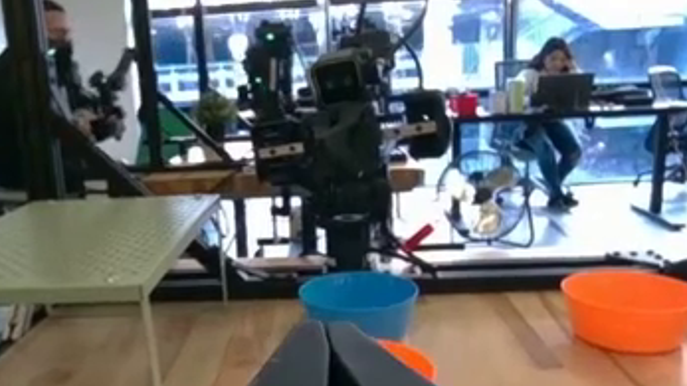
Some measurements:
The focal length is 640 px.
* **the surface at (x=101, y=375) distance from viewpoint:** 22.4 inches.
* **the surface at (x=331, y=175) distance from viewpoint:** 23.4 inches.
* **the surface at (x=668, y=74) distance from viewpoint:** 171.3 inches.
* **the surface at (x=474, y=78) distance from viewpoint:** 175.3 inches.
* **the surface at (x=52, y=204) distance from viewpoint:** 26.7 inches.
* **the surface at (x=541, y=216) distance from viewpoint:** 175.0 inches.
